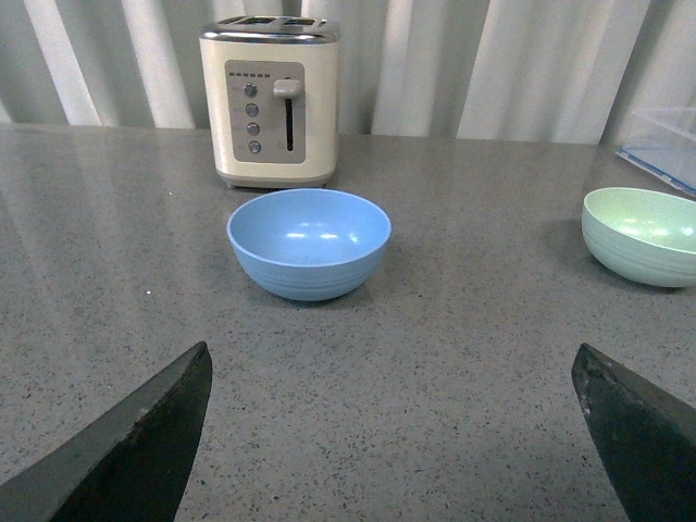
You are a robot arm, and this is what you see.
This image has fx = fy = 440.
the blue bowl near x=308, y=244 horizontal side vs hand: left
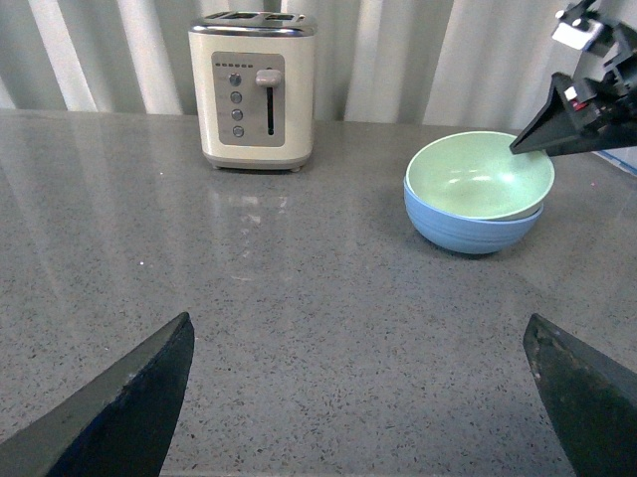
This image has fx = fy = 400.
the blue bowl near x=454, y=233 horizontal side vs hand: right
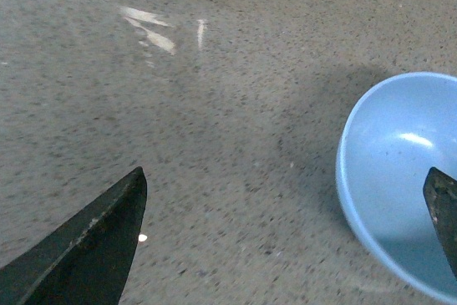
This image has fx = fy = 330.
the blue bowl near x=417, y=121 horizontal side vs hand: right
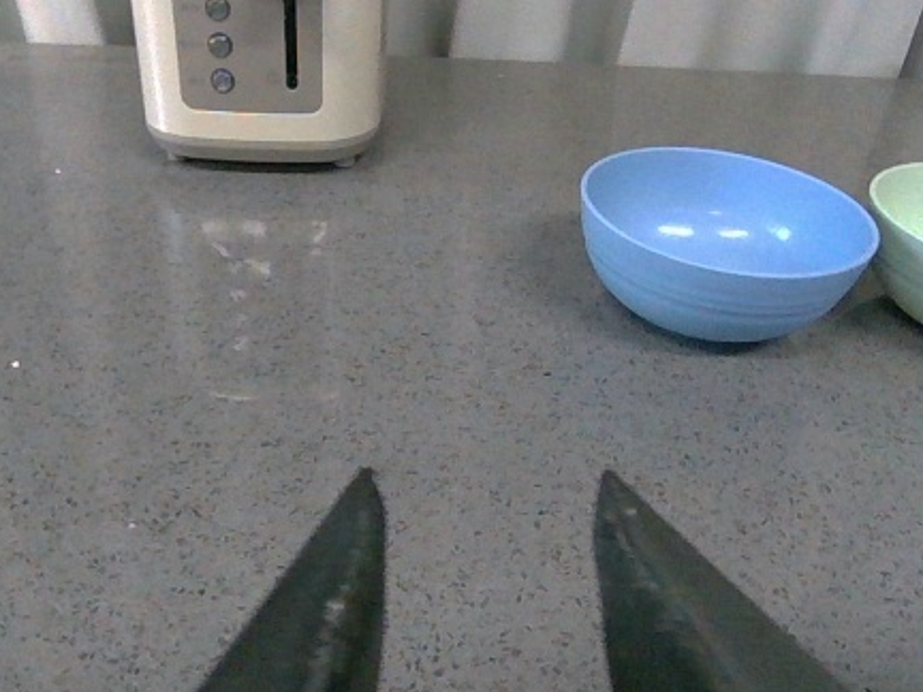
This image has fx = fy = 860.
the blue bowl near x=731, y=248 horizontal side vs hand: right
